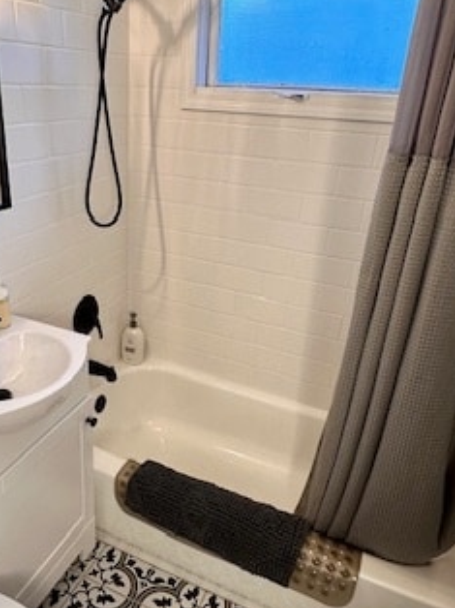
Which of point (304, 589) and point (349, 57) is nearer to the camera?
point (304, 589)

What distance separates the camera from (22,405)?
45.0 inches

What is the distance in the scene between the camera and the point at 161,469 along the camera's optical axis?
1801 mm

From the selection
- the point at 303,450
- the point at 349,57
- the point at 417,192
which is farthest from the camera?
the point at 303,450

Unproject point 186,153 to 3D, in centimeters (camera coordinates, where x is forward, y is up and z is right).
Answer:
(207, 61, -18)

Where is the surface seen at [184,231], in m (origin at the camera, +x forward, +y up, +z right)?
(2.19, 0.32, -0.20)

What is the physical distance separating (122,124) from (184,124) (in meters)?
0.26

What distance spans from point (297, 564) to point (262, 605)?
0.23 m

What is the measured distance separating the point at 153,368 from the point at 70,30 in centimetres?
143

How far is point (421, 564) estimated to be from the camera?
1.62 meters

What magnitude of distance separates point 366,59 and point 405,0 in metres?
0.20

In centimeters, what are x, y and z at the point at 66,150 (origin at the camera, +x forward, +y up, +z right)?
(175, 55, -58)

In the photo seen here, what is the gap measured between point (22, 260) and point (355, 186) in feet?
3.93

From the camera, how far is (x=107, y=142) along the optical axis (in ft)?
6.41

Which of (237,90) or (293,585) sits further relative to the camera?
(237,90)

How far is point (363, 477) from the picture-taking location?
1.59 meters

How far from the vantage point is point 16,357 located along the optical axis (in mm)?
1452

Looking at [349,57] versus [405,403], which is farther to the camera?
[349,57]

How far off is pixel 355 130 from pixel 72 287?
1188 mm

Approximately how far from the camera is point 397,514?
1.55 metres

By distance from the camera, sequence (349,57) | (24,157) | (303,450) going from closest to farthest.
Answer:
(24,157)
(349,57)
(303,450)

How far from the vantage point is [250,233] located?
6.88ft

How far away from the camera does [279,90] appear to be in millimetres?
1901
